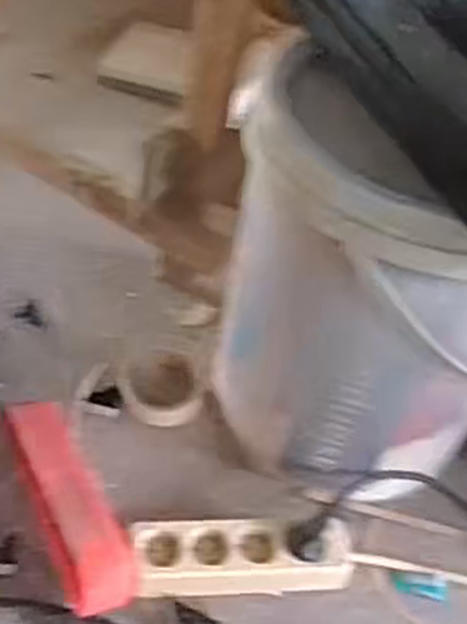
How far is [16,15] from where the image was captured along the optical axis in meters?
1.823

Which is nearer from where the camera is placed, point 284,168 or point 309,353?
point 284,168

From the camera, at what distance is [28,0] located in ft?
5.976

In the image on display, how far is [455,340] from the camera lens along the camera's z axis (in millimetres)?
714

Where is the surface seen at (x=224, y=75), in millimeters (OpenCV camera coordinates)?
(-10, -237, 878)

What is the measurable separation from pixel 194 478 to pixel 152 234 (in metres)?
0.284

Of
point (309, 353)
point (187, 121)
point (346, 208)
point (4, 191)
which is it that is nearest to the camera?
point (346, 208)

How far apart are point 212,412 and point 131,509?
132mm

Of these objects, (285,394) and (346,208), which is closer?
(346,208)

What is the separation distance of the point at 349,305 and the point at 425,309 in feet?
0.190

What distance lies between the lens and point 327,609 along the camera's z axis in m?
0.795

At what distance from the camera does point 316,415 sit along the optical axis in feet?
2.662

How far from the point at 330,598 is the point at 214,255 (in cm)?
39.3

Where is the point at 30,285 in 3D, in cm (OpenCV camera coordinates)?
(-26.7, -3.5, 112.2)

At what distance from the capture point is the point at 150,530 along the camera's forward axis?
0.780 meters

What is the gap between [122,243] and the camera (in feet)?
3.710

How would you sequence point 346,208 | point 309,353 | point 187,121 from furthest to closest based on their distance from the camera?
1. point 187,121
2. point 309,353
3. point 346,208

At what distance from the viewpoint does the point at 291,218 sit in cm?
69.1

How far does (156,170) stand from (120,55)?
49.8cm

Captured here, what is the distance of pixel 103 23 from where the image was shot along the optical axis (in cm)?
187.9

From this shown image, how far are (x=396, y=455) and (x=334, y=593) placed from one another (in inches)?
5.45

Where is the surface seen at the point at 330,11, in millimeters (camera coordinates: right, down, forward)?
(80, -251, 742)
